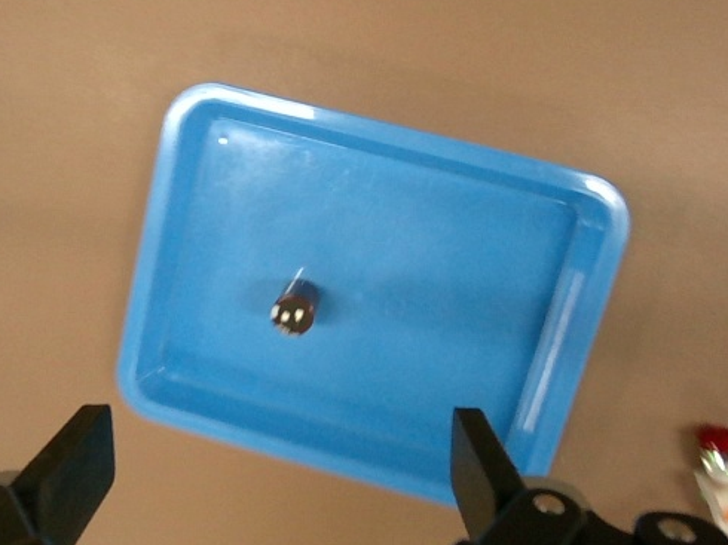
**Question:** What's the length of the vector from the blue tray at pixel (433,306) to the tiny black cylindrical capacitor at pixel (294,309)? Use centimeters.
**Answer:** The blue tray at pixel (433,306) and the tiny black cylindrical capacitor at pixel (294,309) sit about 11.1 centimeters from each other.

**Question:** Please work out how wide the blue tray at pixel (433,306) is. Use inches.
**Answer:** The real-world width of the blue tray at pixel (433,306) is close to 13.1 inches.

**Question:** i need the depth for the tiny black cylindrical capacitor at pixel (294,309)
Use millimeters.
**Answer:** From where the picture was taken, the tiny black cylindrical capacitor at pixel (294,309) is about 402 millimeters away.

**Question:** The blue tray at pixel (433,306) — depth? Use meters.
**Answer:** Along the camera's viewing axis, the blue tray at pixel (433,306) is 0.441 meters out.

